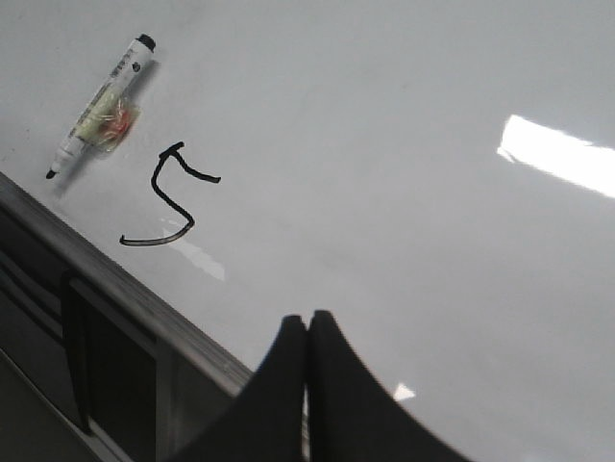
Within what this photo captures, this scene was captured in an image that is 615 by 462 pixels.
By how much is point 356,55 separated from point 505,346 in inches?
8.29

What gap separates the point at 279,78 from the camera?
34.4cm

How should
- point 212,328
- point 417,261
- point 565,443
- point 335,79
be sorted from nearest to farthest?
point 565,443, point 417,261, point 212,328, point 335,79

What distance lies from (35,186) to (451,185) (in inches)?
12.82

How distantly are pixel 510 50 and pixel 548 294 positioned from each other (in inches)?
5.93

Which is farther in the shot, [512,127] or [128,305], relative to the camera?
[128,305]

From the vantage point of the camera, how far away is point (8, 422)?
1.021 meters

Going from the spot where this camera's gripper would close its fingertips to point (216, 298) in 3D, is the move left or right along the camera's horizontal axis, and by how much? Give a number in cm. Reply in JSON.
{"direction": "left", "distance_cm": 6.3}

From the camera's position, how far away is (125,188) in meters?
0.358

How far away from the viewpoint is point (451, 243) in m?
0.273

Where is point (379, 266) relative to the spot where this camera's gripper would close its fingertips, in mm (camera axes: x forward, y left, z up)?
(165, -40, 5)

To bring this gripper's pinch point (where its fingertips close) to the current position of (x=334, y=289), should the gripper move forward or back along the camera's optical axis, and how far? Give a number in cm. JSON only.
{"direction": "forward", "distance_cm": 16.9}

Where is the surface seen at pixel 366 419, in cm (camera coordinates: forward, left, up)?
(7.0, -0.8, -3.0)

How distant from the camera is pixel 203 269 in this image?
318 mm

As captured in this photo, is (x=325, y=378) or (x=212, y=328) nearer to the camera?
(x=325, y=378)

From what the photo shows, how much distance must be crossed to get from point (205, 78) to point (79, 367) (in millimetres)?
408

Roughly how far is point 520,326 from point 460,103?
138mm

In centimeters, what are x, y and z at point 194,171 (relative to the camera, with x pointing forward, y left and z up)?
(34.3, 8.5, 3.6)

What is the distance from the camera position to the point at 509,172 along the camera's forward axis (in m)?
0.275

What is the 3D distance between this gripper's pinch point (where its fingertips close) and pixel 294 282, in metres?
0.179

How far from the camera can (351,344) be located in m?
0.275

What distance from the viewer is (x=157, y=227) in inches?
13.31

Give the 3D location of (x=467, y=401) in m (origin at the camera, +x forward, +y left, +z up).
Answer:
(0.249, -0.082, -0.095)

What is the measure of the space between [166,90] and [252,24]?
0.085 metres

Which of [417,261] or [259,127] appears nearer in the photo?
[417,261]

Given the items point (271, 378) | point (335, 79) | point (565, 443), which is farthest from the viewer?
point (335, 79)

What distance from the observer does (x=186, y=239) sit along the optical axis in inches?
12.91
